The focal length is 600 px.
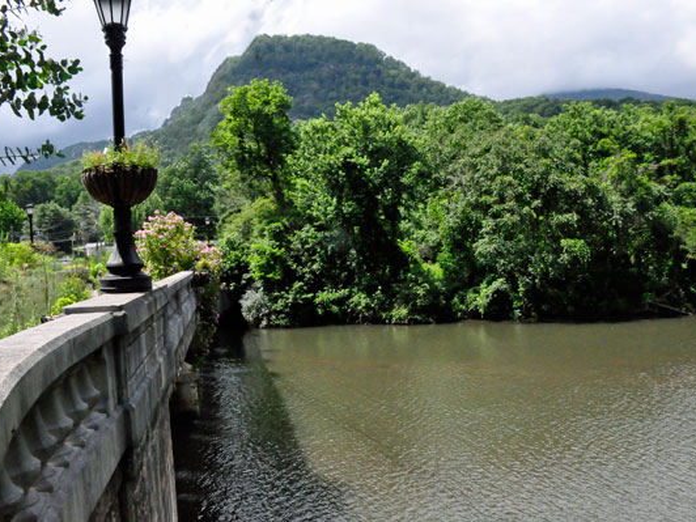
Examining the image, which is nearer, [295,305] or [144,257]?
[144,257]

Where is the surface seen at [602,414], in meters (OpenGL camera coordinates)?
(5.32, -3.20, -12.48)

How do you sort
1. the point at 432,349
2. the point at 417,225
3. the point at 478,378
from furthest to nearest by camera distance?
the point at 417,225, the point at 432,349, the point at 478,378

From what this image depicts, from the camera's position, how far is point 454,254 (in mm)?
26527

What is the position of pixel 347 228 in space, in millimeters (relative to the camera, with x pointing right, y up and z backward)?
(-30, 1416, -25844)

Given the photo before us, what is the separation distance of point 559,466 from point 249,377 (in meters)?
9.05

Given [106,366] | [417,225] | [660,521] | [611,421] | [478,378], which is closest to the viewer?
[106,366]

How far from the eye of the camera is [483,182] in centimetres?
2521

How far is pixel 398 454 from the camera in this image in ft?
34.9

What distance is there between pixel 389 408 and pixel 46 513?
11.6 meters

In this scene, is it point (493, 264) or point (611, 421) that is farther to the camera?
point (493, 264)

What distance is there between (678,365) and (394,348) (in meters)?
8.29

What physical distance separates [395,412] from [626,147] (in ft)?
77.4

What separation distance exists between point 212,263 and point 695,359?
1360 centimetres

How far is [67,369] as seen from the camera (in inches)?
104

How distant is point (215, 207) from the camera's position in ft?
171

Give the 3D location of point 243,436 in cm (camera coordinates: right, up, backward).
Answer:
(-205, -345, -1178)

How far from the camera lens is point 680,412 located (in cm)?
1230

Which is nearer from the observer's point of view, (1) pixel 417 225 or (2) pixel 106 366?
(2) pixel 106 366

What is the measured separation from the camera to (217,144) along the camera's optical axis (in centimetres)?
2962

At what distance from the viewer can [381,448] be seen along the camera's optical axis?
10.9 m

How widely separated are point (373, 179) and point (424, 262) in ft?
20.0

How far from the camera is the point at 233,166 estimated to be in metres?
30.0
